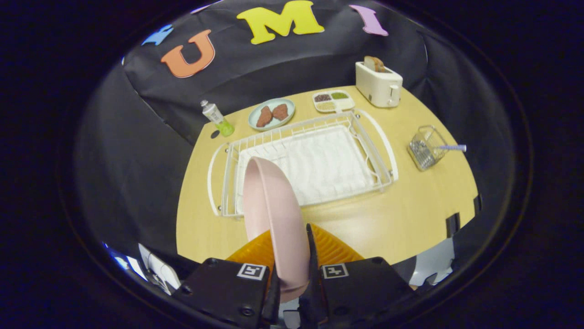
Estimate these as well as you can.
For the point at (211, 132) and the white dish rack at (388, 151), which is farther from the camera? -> The point at (211, 132).
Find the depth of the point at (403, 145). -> 35.7 centimetres.
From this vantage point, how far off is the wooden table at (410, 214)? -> 25.3 centimetres.
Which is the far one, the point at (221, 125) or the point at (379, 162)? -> The point at (221, 125).
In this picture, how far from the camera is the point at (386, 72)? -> 34.4 centimetres.
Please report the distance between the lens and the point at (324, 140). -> 44.4 centimetres.
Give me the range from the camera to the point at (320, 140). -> 44.5 centimetres.
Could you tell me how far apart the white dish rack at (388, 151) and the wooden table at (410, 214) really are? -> 21.6 centimetres.
